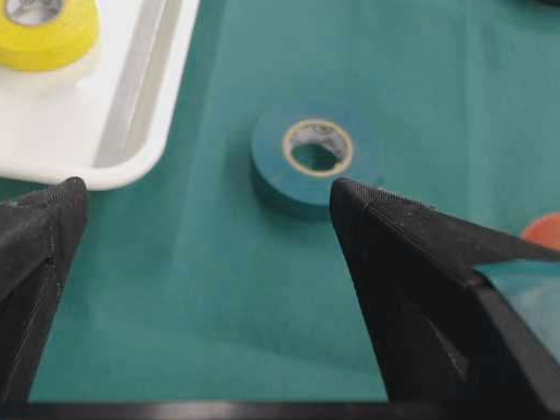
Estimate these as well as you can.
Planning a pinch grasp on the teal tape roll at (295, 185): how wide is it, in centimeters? 6.9 centimeters
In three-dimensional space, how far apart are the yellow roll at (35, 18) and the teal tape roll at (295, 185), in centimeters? Somewhere around 19.0 centimeters.
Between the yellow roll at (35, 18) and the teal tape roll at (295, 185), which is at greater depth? Probably the yellow roll.
